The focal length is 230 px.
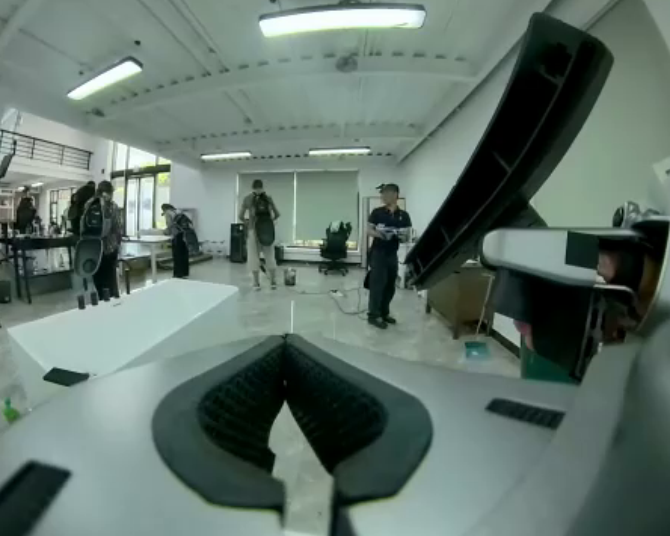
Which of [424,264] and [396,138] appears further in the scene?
[396,138]

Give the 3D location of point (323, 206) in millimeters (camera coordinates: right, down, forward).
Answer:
(-240, -1445, 5248)

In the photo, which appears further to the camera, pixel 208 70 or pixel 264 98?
pixel 264 98

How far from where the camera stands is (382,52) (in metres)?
1.758

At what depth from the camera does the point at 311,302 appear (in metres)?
3.271

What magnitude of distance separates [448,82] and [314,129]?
2.395 meters

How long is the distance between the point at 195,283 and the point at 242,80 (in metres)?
2.204

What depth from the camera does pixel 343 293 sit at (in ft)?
12.366

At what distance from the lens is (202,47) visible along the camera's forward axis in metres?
1.308

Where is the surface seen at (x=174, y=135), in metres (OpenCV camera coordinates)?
(-3.042, -2.514, 3.197)

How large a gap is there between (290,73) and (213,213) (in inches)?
159.16

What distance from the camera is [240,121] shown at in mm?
3140

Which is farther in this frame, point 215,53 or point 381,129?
point 381,129

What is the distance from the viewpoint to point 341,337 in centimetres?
234.6

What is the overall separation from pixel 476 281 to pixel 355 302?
1608 mm

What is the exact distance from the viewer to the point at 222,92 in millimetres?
2179

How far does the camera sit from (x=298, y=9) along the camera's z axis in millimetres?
920

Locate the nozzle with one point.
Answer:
[518,142]
